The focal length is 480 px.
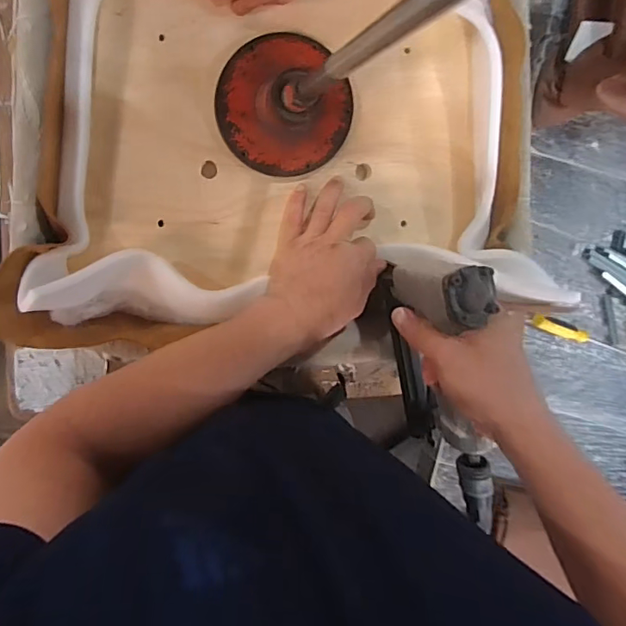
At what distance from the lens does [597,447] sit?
1.170 meters

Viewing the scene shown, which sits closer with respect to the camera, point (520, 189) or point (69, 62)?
point (69, 62)

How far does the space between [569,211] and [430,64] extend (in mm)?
622

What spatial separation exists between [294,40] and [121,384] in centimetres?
37.8

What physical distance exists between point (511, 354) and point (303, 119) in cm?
26.9

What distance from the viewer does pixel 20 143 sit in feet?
1.290

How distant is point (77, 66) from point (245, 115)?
6.81 inches

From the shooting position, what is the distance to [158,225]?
1.549 feet

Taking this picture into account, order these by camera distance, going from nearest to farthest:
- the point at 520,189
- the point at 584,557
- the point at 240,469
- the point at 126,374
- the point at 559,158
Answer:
the point at 240,469 < the point at 126,374 < the point at 584,557 < the point at 520,189 < the point at 559,158

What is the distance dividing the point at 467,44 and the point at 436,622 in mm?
543

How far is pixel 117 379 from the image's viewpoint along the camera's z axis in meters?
0.343

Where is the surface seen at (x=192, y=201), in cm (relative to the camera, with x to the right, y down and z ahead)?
(-12.8, -11.7, 47.6)

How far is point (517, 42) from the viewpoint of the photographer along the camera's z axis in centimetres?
51.1

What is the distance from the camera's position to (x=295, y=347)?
0.448 meters

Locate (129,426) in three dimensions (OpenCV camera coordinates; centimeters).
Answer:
(-12.6, 7.6, 32.2)

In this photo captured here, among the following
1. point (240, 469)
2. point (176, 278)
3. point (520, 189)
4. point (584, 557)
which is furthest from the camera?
point (520, 189)

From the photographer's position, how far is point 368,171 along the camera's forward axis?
1.732 feet

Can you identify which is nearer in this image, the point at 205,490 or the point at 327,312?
the point at 205,490

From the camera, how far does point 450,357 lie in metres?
0.435

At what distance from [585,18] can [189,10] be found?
79.8cm

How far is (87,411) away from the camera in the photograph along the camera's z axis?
0.312 m

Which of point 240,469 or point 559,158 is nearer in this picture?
point 240,469

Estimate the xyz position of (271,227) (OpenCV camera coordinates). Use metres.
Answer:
(-0.047, -0.092, 0.503)
